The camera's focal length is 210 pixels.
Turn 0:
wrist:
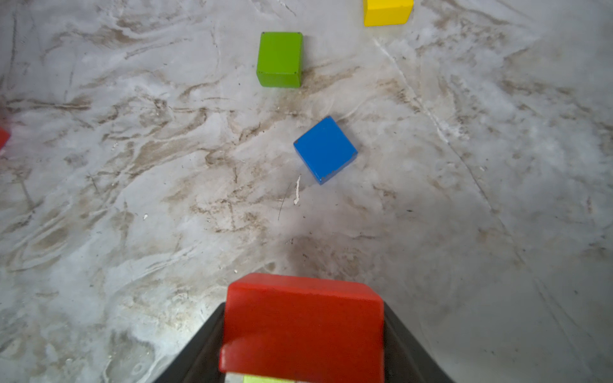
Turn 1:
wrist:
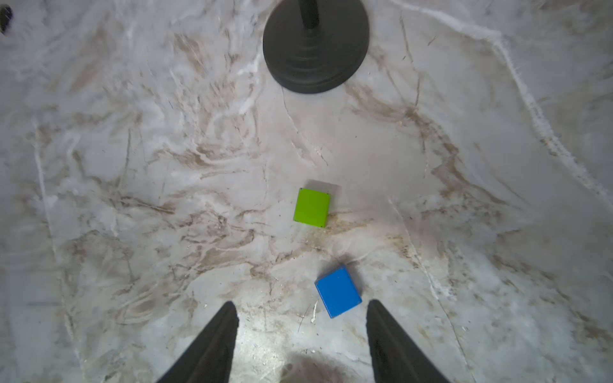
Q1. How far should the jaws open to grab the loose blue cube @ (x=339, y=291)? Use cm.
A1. About 3.0 cm

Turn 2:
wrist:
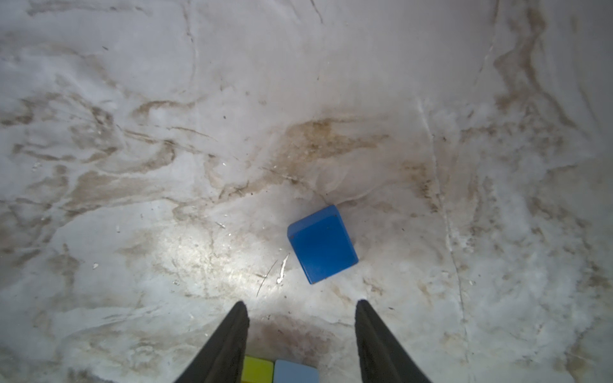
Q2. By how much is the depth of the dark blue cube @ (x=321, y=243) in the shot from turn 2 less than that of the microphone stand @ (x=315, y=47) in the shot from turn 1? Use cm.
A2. 10.5 cm

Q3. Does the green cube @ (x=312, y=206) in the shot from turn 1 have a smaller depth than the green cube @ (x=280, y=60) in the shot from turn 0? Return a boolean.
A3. False

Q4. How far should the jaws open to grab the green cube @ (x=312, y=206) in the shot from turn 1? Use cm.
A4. About 3.0 cm

